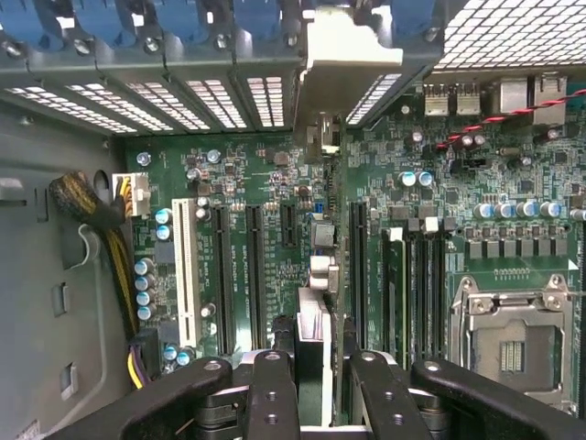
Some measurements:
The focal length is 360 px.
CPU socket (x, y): x=518, y=345
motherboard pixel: x=265, y=183
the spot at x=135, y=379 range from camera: 7.4 inches
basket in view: No
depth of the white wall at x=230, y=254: No white wall visible
